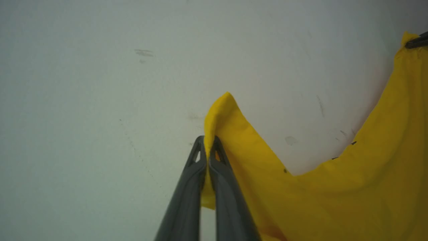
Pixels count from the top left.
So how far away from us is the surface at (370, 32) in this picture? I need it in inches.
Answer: 8.3 inches
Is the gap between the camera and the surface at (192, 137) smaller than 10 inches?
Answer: Yes
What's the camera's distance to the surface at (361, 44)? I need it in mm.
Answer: 204 millimeters
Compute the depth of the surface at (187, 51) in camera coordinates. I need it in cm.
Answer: 17.7 centimeters
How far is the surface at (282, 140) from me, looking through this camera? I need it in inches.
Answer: 6.8 inches
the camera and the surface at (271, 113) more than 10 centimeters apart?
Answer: Yes
